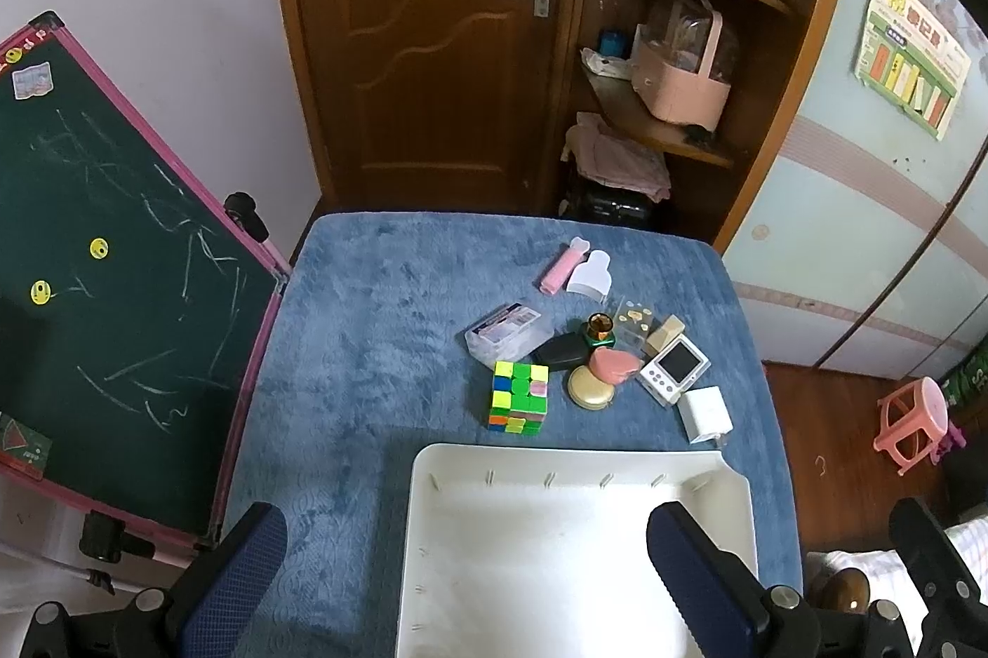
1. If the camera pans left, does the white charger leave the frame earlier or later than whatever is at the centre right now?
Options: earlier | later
earlier
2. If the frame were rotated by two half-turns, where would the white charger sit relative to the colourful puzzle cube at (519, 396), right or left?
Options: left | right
right
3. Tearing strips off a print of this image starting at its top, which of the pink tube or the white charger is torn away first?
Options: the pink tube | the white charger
the pink tube
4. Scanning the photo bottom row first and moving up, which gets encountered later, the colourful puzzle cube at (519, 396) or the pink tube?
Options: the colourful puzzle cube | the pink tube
the pink tube
